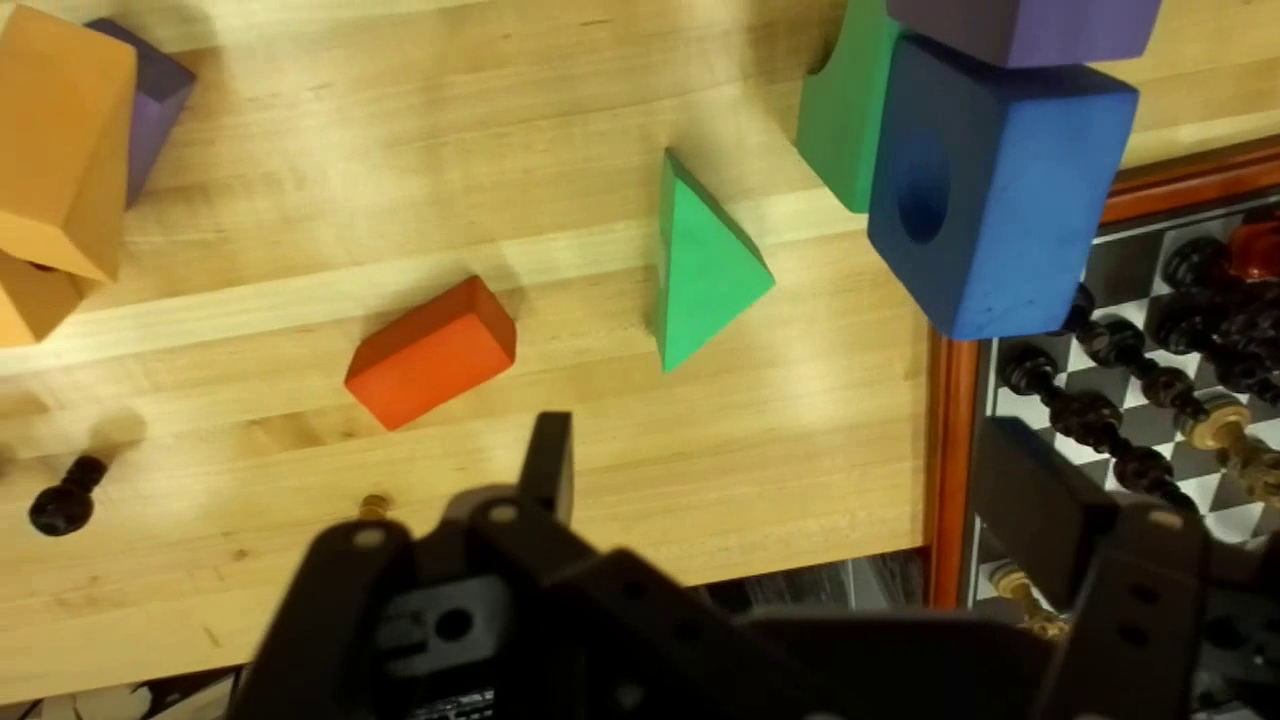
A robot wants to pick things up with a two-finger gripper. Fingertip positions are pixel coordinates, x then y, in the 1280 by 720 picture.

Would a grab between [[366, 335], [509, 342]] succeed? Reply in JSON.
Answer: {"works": false, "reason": "too_narrow"}

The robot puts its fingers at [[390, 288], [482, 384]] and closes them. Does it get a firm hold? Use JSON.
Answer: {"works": true}

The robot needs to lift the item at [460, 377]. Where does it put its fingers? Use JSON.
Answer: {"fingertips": [[389, 281], [488, 386]]}

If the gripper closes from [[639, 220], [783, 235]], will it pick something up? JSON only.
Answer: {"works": false, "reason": "blocked"}

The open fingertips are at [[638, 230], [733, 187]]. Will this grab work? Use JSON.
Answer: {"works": true}

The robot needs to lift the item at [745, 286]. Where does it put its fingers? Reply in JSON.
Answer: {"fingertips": [[637, 254], [781, 251]]}

